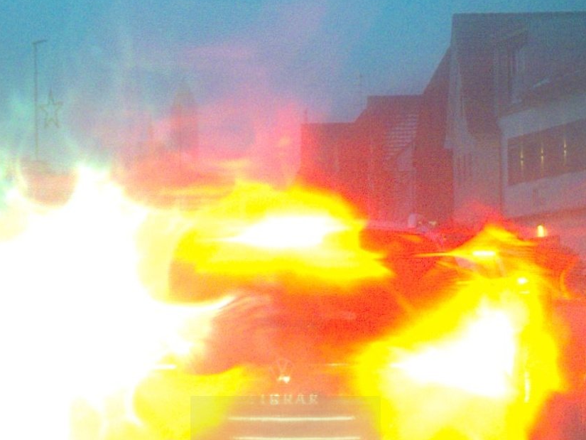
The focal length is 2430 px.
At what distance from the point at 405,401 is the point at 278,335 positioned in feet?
1.73

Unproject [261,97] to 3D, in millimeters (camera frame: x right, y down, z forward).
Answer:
(-120, -454, 9065)

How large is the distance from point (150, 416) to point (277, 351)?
53 centimetres

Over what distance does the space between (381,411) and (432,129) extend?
105cm

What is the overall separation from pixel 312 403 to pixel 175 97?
125cm

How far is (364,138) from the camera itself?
897 centimetres

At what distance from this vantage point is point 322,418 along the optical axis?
9.06 meters

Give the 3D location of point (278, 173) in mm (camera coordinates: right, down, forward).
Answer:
(-56, -172, 9111)

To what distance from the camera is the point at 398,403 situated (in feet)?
29.6

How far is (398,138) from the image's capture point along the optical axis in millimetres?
8982

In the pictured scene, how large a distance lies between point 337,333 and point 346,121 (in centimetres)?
78

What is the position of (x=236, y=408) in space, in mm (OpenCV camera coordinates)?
(-213, 702, 9102)

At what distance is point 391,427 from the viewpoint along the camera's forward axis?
905 centimetres

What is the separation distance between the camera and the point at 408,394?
903cm

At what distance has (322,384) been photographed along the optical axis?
9.06m

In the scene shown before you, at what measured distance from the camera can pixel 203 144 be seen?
9.07 meters

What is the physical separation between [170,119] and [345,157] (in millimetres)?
667

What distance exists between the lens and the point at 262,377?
9055mm
